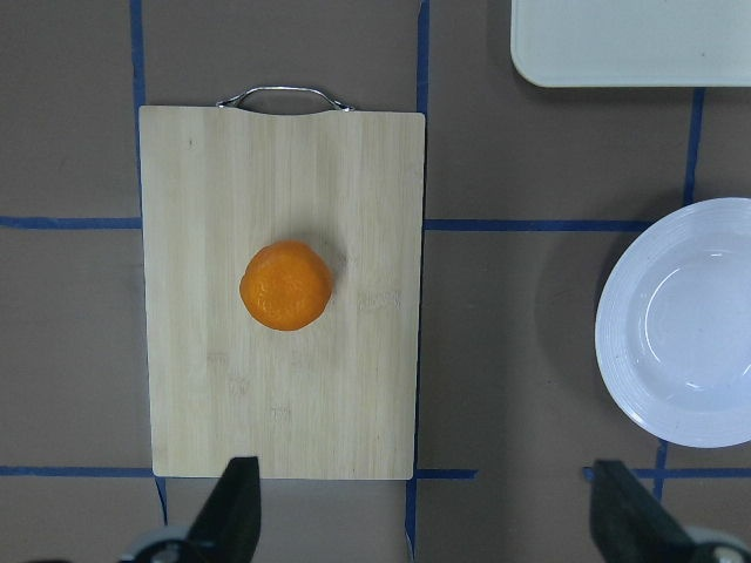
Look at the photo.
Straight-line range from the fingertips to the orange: two hundred seventy-eight millimetres.
